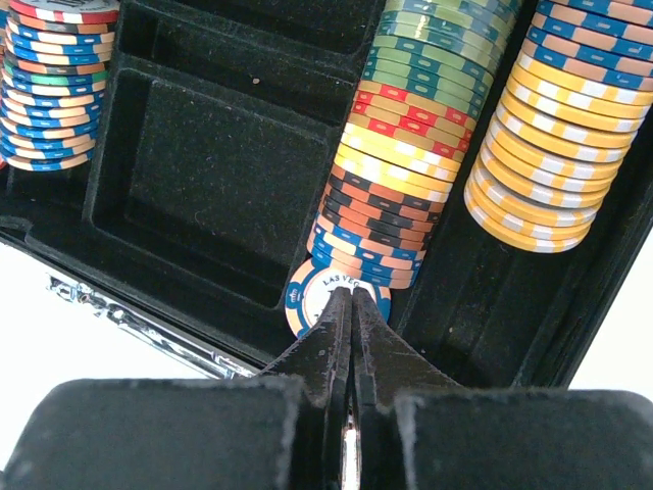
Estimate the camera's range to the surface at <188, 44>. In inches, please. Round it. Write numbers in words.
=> Seven inches
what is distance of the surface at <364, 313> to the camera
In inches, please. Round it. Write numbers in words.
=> Five inches
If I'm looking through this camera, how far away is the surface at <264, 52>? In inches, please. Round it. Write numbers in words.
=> Seven inches
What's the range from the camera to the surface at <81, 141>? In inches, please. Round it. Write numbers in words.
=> Seven inches
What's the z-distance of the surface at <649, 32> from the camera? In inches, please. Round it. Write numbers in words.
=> Four inches
